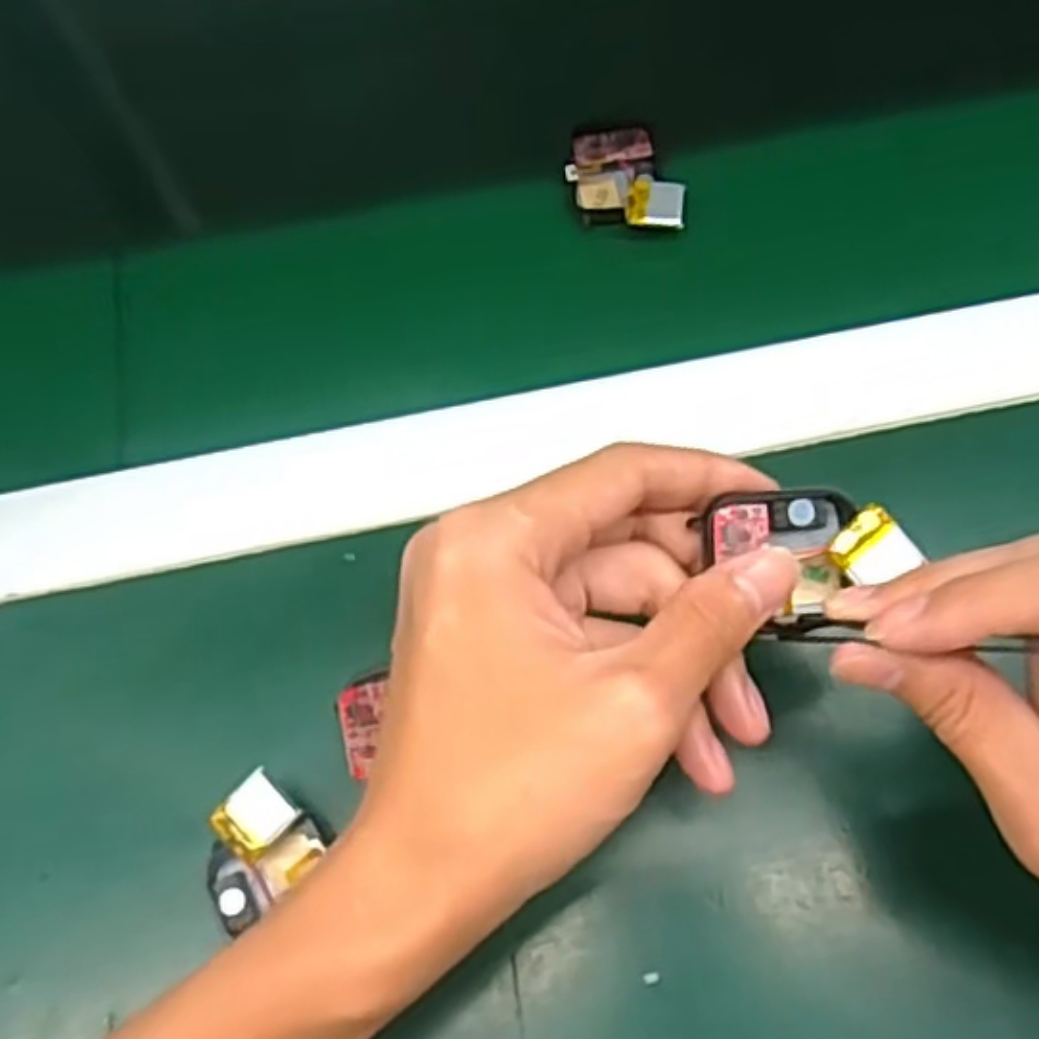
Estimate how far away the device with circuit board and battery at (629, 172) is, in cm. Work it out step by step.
Endpoints: (567, 184), (684, 185)
Actual size ≈ 4.6 cm
Size in the image = √((684 − 567)² + (185 − 184)²) = 117 px
Focal length ≈ 1100 px
Distance = focal length × actual size / size in the image = 1100 × 4.6 / 117 = 43.2 cm
